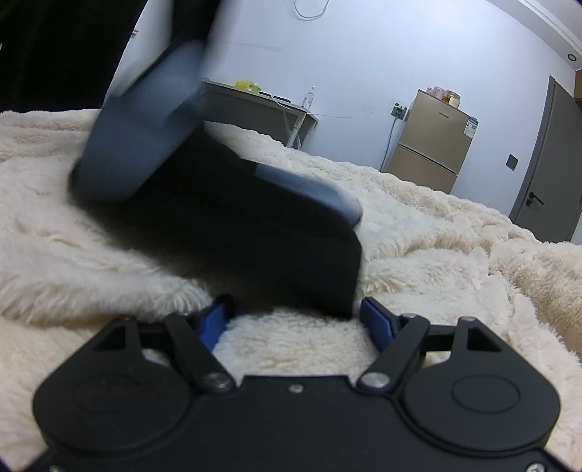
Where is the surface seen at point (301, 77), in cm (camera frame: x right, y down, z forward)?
(4.9, -113.4, 161.9)

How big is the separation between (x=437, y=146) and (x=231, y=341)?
1.543 meters

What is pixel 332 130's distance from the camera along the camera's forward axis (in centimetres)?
172.0

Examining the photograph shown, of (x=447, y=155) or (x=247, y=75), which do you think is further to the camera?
(x=247, y=75)

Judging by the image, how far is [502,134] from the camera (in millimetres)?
1470

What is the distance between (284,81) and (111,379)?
1.973m

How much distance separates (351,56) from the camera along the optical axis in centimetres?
150.0

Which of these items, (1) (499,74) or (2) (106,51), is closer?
(2) (106,51)

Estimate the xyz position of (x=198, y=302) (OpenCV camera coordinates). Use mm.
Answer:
(-38, 24, 102)

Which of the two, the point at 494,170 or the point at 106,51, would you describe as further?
the point at 494,170

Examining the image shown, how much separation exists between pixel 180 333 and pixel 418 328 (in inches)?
3.06

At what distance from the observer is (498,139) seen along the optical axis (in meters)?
1.489

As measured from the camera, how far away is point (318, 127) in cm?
173.1

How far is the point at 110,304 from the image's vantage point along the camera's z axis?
3.13 inches

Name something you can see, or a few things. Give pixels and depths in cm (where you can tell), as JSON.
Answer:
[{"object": "grey door", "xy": [549, 171]}, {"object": "desk", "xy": [255, 105]}, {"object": "fleece blanket", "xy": [437, 254]}, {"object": "gold fridge", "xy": [429, 145], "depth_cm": 129.5}]

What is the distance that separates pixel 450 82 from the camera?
1.428 metres

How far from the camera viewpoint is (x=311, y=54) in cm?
154.7

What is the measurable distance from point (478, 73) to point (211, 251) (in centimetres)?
221.4
